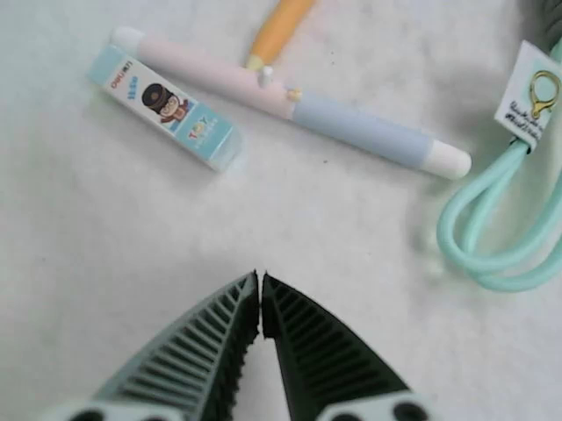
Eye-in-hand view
The depth of the small blue eraser box at pixel [164, 107] is 16.4 cm.
The pastel pink-and-blue pen at pixel [290, 105] lies at a distance from the small blue eraser box at pixel [164, 107] of about 5.2 cm.
The camera sees the pastel pink-and-blue pen at pixel [290, 105] at a depth of 16.6 cm.
The depth of the gold clasp at pixel [536, 97] is 15.0 cm.
Measured in 3D, the distance from the point at [548, 317] to the point at [274, 102] is 13.7 cm.
The point at [354, 390] sits 8.4 cm from the camera.
Of the point at [301, 328] and the point at [263, 256], the camera is farther from the point at [263, 256].
